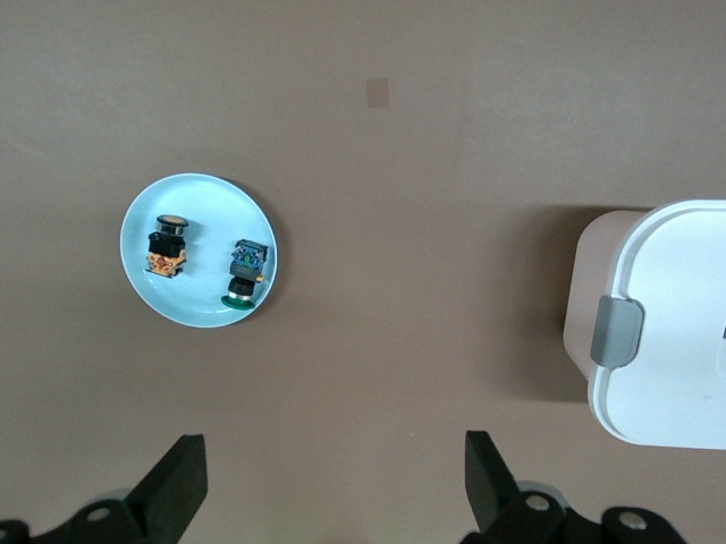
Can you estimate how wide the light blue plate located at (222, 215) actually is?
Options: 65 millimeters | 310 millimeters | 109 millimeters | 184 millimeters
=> 184 millimeters
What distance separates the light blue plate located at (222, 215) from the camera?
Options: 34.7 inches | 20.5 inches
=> 20.5 inches
